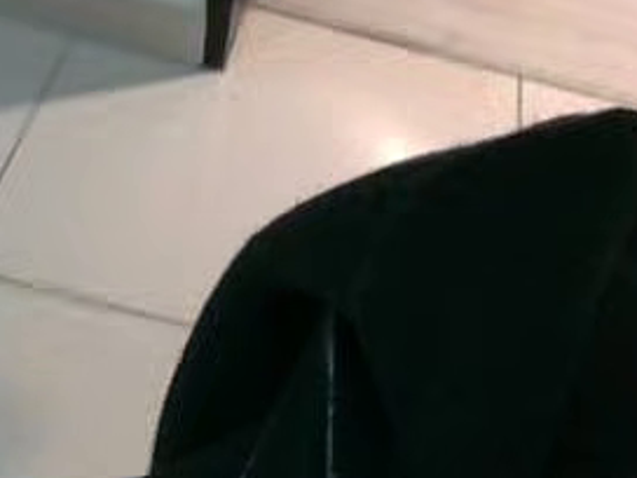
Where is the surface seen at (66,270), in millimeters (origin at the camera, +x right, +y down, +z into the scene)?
(-242, 29, 930)

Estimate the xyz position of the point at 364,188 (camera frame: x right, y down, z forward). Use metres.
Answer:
(0.005, -0.006, 0.108)

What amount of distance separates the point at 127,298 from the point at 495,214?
2.838 feet

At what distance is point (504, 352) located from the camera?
0.242 feet

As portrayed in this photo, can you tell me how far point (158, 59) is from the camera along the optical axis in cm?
109.0

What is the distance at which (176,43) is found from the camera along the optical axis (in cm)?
110.9

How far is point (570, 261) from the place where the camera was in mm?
77

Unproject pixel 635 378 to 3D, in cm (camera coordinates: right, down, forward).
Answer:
(2.5, 1.1, 7.6)

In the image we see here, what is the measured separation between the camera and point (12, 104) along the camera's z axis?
3.373ft

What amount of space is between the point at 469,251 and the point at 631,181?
0.59 inches

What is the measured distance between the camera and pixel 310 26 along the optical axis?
116.0 centimetres

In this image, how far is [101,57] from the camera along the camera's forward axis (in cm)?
108.1

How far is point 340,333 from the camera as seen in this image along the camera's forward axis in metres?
0.081

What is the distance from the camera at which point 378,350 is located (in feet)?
0.256

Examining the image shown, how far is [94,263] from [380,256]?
2.889 ft
